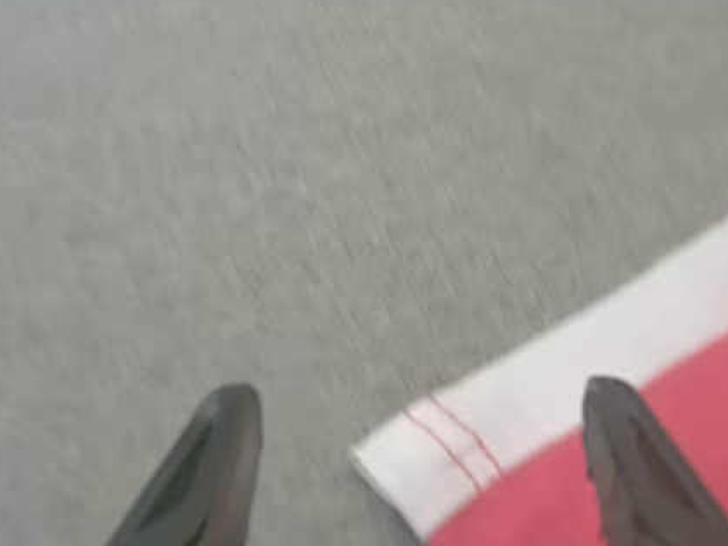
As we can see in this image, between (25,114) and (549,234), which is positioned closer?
(549,234)

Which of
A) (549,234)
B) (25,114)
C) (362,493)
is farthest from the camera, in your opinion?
(25,114)

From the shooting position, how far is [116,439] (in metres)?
0.15

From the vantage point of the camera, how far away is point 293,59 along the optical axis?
217 millimetres

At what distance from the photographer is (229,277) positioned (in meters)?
0.17

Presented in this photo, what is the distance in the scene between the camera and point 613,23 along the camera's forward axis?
22.3 centimetres

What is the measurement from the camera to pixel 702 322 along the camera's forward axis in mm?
163

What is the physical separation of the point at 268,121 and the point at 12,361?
0.259 ft

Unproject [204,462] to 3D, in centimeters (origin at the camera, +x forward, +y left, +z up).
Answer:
(9.2, 1.7, -2.1)

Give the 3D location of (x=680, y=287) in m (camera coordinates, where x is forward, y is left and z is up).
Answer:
(0.168, -0.065, -0.003)

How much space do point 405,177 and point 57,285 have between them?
0.08m

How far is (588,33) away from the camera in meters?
0.22

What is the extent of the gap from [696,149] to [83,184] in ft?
0.45

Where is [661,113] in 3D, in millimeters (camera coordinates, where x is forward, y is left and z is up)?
(200, -71, 38)

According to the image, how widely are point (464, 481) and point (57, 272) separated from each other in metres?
0.09

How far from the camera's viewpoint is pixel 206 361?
6.38 inches

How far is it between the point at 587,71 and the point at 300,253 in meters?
0.09

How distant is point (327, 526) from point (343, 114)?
101 mm

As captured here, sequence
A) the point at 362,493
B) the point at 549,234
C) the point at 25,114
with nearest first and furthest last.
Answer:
the point at 362,493 < the point at 549,234 < the point at 25,114

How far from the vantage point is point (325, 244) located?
0.18 m

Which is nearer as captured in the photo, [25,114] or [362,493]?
[362,493]

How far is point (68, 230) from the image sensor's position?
7.25 inches
